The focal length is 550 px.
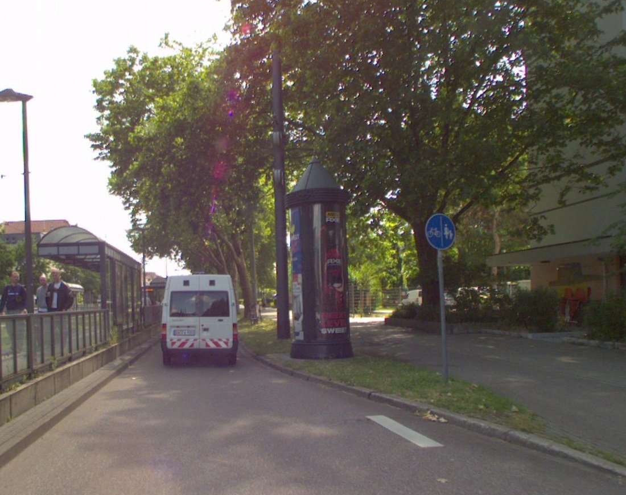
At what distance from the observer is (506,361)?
1269cm

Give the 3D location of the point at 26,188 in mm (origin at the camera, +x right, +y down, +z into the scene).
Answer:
(-4539, -965, 8159)

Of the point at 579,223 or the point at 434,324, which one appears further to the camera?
the point at 579,223

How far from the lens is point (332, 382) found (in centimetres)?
1001

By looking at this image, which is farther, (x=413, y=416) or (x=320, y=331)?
(x=320, y=331)

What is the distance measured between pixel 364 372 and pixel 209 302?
598 centimetres

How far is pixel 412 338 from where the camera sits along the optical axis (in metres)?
19.3

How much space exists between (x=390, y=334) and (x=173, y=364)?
9462 millimetres

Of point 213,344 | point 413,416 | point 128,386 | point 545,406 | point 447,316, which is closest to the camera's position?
point 413,416

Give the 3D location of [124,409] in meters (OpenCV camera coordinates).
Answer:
(-2.76, 2.33, 7.57)

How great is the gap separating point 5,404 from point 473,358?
10.2m

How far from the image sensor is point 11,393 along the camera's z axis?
6.09 metres

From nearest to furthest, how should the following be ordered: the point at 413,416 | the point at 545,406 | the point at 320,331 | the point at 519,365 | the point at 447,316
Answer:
1. the point at 413,416
2. the point at 545,406
3. the point at 519,365
4. the point at 320,331
5. the point at 447,316

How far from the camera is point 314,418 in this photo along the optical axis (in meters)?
7.23

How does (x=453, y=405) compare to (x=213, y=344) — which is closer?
(x=453, y=405)

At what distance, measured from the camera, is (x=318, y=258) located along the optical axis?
14616 mm

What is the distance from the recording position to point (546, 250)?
24.4m

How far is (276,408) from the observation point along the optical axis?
789 centimetres

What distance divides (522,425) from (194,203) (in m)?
21.4

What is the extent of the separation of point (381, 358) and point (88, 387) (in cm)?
721

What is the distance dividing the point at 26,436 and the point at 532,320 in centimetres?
1596

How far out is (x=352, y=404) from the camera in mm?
8249

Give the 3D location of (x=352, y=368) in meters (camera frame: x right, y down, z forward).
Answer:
(0.74, 2.46, 11.62)
